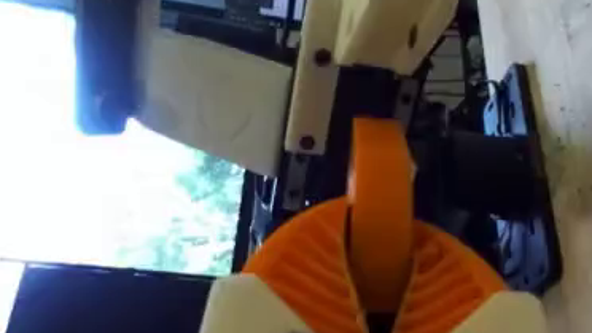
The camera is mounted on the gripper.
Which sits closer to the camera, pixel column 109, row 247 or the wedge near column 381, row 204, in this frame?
wedge near column 381, row 204
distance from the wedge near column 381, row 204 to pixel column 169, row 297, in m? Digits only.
1.351
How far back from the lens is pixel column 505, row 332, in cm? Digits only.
14.6
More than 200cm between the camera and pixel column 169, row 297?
no
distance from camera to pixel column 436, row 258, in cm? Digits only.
17.4
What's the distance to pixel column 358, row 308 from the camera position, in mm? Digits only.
163
